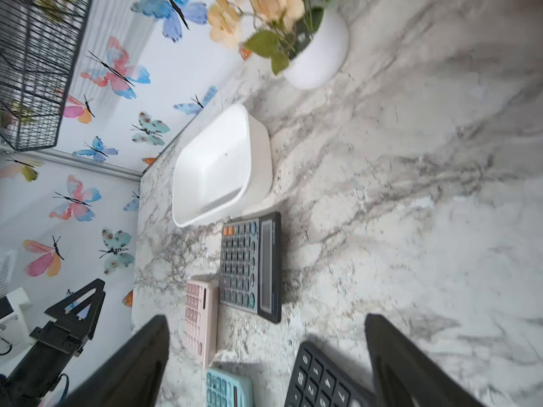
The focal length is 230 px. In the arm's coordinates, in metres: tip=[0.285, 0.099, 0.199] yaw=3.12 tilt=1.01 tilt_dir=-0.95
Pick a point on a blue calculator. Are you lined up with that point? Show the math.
Blue calculator: at (228, 387)
Spot straight below the gripper: (398, 296)
Gap right in the picture: about -0.233 m
Gap up in the picture: about -0.131 m
Picture right, in the arm's axes = (cos(yaw), sin(yaw)) = (cos(3.12), sin(3.12)) = (-1.000, 0.022)
Picture up, in the arm's axes = (-sin(yaw), cos(yaw)) = (-0.022, -1.000)
Move = gap right * picture right + gap up * picture up = -0.233 * (-1.000, 0.022) + (-0.131) * (-0.022, -1.000) = (0.236, 0.126) m
New position = tip + move = (0.285, 0.099) + (0.236, 0.126) = (0.521, 0.225) m
Length of the move = sqrt(0.236^2 + 0.126^2) = 0.268 m
Lined up (within 0.02 m)? 0.268 >= 0.02, so no
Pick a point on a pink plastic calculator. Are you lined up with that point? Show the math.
Pink plastic calculator: at (201, 291)
Spot straight below the gripper: (398, 296)
Gap right in the picture: about -0.318 m
Gap up in the picture: about -0.013 m, after correcting for the viewing angle (in raw pixels, the point is above the landing spot)
Picture right, in the arm's axes = (cos(yaw), sin(yaw)) = (cos(3.12), sin(3.12)) = (-1.000, 0.022)
Picture up, in the arm's axes = (-sin(yaw), cos(yaw)) = (-0.022, -1.000)
Move = gap right * picture right + gap up * picture up = -0.318 * (-1.000, 0.022) + (-0.013) * (-0.022, -1.000) = (0.318, 0.006) m
New position = tip + move = (0.285, 0.099) + (0.318, 0.006) = (0.603, 0.105) m
Length of the move = sqrt(0.318^2 + 0.006^2) = 0.318 m
Lined up (within 0.02 m)? 0.318 >= 0.02, so no
